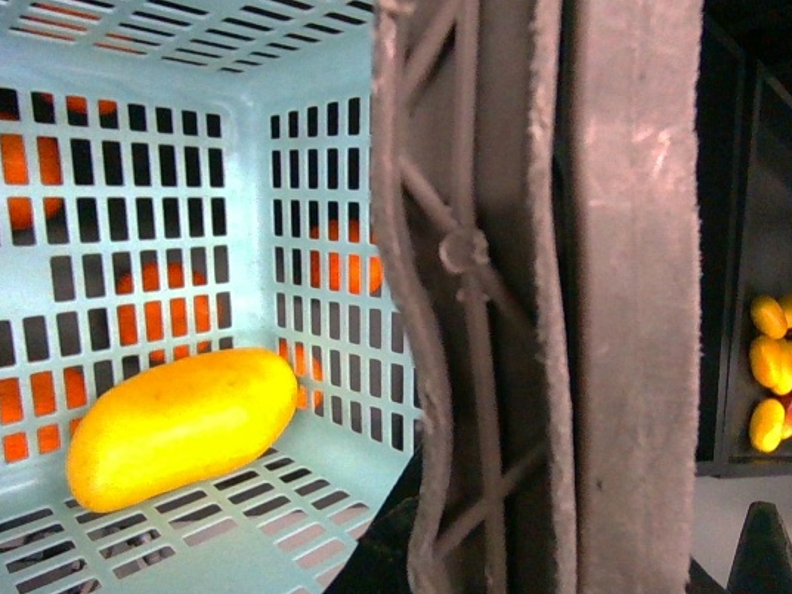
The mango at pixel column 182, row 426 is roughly 0.06 m across.
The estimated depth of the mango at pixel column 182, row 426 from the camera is 0.28 m.
